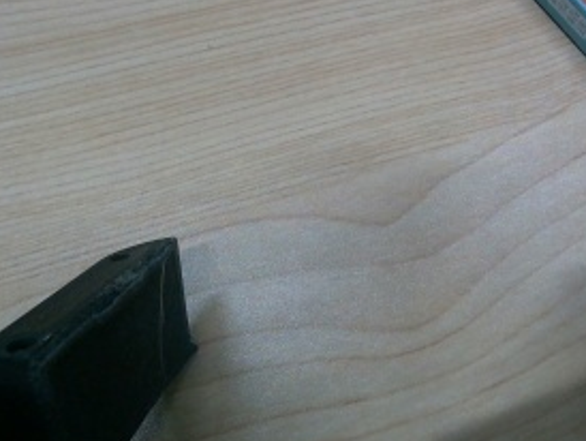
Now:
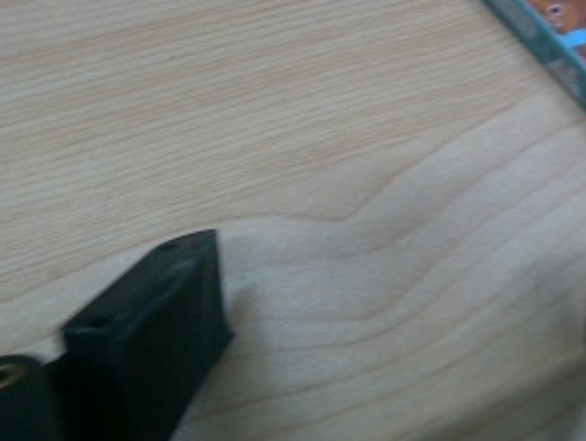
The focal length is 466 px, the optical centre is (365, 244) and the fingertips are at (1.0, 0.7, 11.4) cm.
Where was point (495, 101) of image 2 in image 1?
[546, 105]
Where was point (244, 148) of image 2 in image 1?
[284, 145]
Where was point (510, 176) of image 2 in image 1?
[562, 185]
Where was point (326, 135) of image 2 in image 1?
[369, 135]
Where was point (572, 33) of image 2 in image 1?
out of view
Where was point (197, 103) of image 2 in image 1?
[236, 96]
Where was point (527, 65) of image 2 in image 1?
[580, 68]
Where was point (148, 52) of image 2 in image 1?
[186, 41]
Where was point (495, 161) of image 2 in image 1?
[546, 169]
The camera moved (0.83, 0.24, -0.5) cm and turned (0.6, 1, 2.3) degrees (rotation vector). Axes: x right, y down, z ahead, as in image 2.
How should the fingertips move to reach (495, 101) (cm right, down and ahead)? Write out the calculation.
In image 1: (546, 105)
Lens distortion: small
Corrected for the turn = (546, 105) rotated by (-0.6, -1, -2.3) degrees = (531, 104)
Disparity in x = 531 − 495 = 36 px
Pixels from centre = 531 − 365 = 166 px
Depth = (focal length × move right − pixels from centre × move ahead) ÷ disparity = (466 × 0.83 − 166 × (-0.5)) ÷ 36 = (386.78 − (-83)) ÷ 36 = 469.78 ÷ 36 = 13.0 cm
Right of the camera = (x − centre x) × depth ÷ focal length = (495 − 365) × 13.0 ÷ 466 = 3.6 cm
Down from the camera = (y − centre y) × depth ÷ focal length = (101 − 244) × 13.0 ÷ 466 = -4.0 cm
From the fingertips = (right, down, depth) − fingertips = (3.6, -4.0, 13.0) − (1.0, 0.7, 11.4) = (2.6, -4.7, 1.6) cm
Between the fingers? no
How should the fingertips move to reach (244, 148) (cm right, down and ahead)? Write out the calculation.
In image 1: (284, 145)
Lens distortion: small
Corrected for the turn = (284, 145) rotated by (-0.6, -1, -2.3) degrees = (272, 153)
Disparity in x = 272 − 244 = 28 px
Pixels from centre = 272 − 365 = -93 px
Depth = (focal length × move right − pixels from centre × move ahead) ÷ disparity = (466 × 0.83 − (-93) × (-0.5)) ÷ 28 = (386.78 − 46.5) ÷ 28 = 340.28 ÷ 28 = 12.2 cm
Right of the camera = (x − centre x) × depth ÷ focal length = (244 − 365) × 12.2 ÷ 466 = -3.2 cm
Down from the camera = (y − centre y) × depth ÷ focal length = (148 − 244) × 12.2 ÷ 466 = -2.5 cm
From the fingertips = (right, down, depth) − fingertips = (-3.2, -2.5, 12.2) − (1.0, 0.7, 11.4) = (-4.2, -3.2, 0.8) cm
Between the fingers? no
